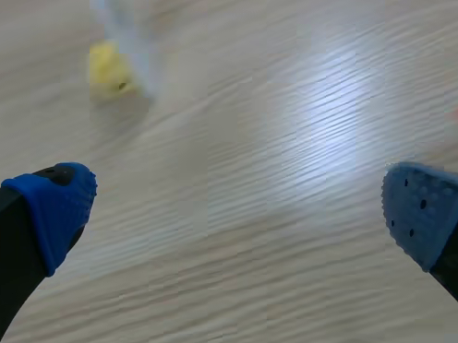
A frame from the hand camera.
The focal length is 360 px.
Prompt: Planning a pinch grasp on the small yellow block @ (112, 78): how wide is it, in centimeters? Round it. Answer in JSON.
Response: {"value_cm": 3}

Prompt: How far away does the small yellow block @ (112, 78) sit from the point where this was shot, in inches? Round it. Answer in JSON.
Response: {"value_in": 10}

